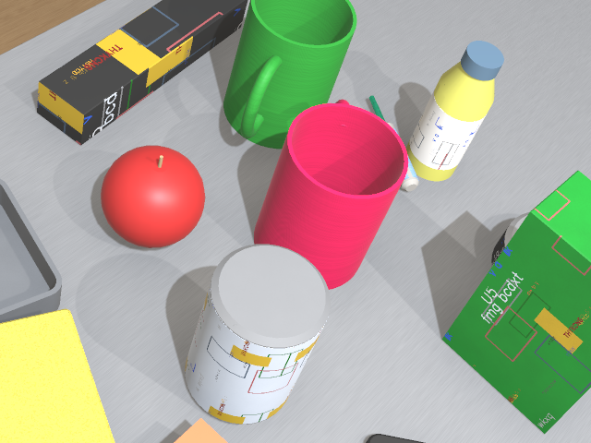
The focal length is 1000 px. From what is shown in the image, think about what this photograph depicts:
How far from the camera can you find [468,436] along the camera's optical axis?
70.1 centimetres

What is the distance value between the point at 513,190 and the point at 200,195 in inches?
11.64

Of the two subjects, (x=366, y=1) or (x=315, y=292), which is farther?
(x=366, y=1)

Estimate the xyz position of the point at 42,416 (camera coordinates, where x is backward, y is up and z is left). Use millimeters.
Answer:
(-598, -117, 151)

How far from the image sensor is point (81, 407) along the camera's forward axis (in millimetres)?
608

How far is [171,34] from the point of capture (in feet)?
2.69

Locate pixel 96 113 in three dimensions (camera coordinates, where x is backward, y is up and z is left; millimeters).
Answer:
(-763, 82, 152)

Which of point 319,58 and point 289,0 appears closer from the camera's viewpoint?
point 319,58

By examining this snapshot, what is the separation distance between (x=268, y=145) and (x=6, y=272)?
24.0 centimetres

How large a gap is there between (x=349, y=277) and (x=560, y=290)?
17.2 cm

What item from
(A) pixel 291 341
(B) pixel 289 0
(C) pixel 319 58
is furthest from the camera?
(B) pixel 289 0

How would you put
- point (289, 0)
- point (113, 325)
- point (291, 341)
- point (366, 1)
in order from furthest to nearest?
point (366, 1) → point (289, 0) → point (113, 325) → point (291, 341)

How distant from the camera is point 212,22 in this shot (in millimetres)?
842

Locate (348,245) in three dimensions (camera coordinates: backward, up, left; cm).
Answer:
(-70.3, -1.7, -3.7)

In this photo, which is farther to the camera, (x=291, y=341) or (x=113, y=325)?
(x=113, y=325)

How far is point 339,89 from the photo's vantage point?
0.88m

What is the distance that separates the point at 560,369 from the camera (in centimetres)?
67.3

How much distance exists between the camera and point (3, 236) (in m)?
0.70

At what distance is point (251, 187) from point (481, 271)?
0.19 m

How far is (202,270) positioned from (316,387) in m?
0.12

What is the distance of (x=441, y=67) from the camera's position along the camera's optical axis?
933 millimetres

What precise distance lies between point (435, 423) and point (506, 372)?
0.207 ft

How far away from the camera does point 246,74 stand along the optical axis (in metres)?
0.78
